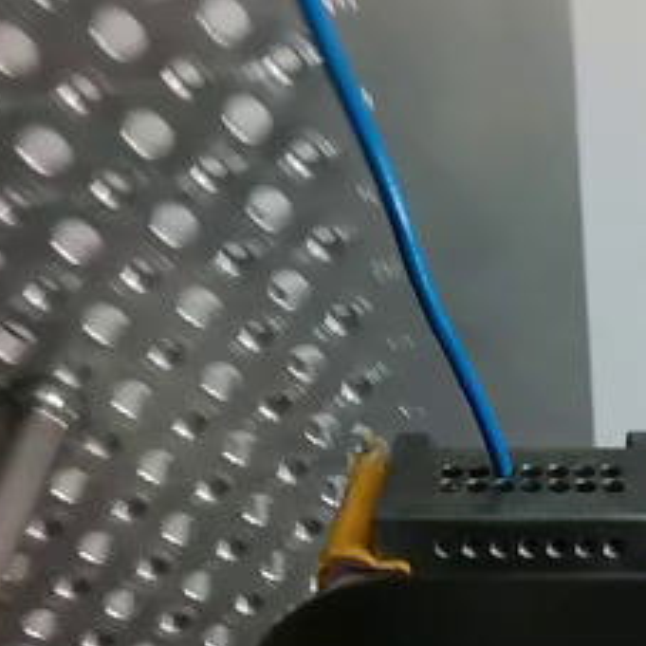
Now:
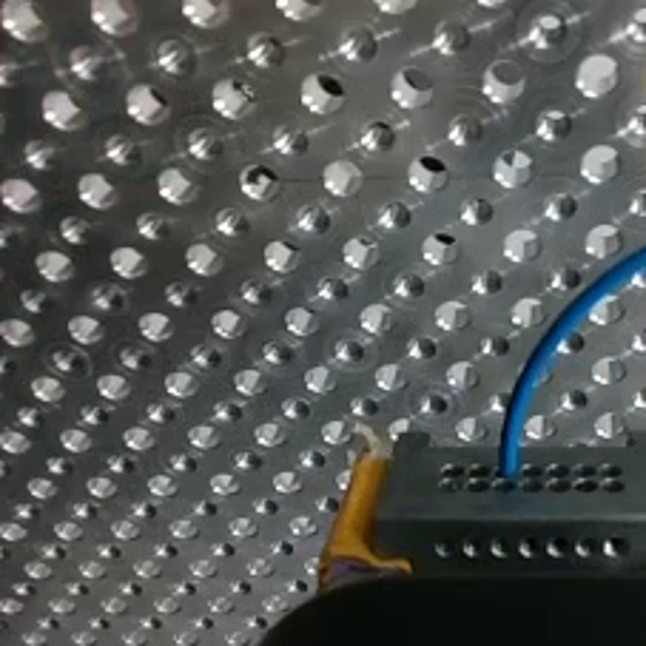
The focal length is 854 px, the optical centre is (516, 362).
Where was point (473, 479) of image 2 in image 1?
on the gripper
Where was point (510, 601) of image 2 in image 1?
on the gripper
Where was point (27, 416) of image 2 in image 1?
out of view
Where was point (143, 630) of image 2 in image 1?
out of view
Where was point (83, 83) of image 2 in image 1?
out of view
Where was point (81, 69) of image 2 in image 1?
out of view
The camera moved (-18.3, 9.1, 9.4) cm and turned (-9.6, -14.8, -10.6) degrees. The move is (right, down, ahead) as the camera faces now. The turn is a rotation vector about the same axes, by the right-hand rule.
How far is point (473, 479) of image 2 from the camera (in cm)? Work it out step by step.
Same point in image 1: it moves with the camera, so can't triangulate
Depth ≈ 11.5 cm
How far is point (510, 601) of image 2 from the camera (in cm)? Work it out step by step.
Same point in image 1: it moves with the camera, so can't triangulate
Depth ≈ 7.7 cm
